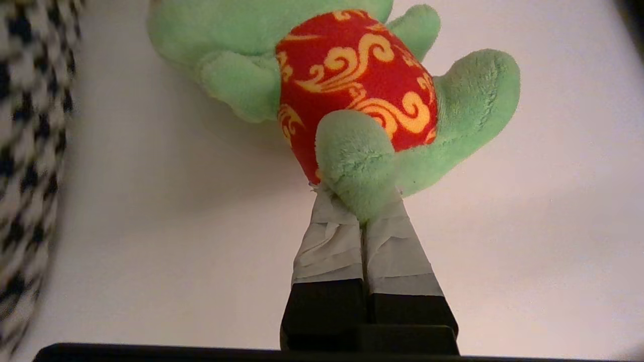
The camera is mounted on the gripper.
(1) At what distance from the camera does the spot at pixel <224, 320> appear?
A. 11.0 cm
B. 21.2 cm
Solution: B
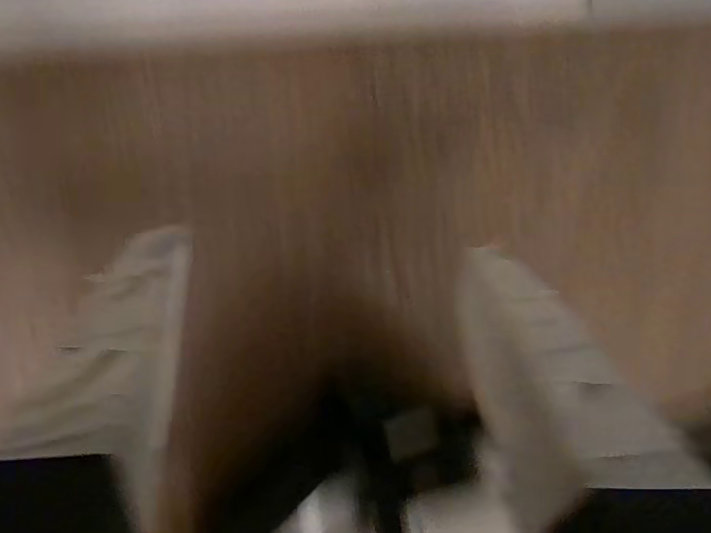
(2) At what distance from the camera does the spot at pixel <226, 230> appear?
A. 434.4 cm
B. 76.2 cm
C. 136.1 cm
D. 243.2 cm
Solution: B
